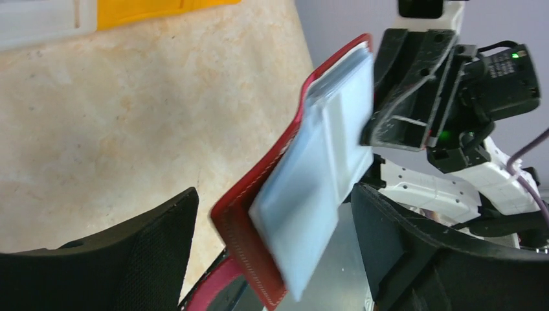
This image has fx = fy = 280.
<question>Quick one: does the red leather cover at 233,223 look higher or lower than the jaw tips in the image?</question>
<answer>lower</answer>
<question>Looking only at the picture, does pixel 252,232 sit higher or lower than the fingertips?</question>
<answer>lower</answer>
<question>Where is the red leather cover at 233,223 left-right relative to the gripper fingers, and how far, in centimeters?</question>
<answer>left 1.9 centimeters</answer>
